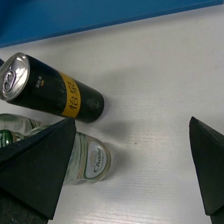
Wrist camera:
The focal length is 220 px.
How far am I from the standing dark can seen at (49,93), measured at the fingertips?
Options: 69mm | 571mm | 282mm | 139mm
139mm
